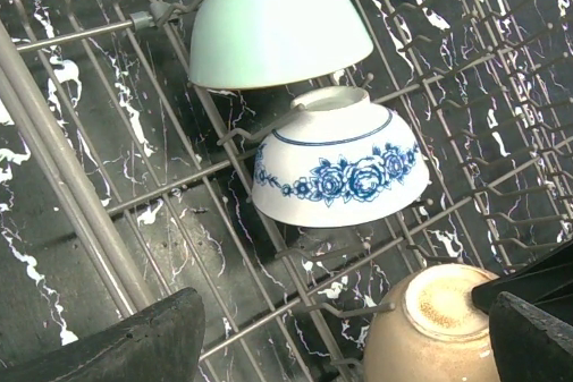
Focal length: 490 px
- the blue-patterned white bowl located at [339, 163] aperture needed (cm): 10
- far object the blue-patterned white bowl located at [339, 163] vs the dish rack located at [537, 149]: dish rack
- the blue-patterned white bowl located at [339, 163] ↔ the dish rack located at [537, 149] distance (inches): 14
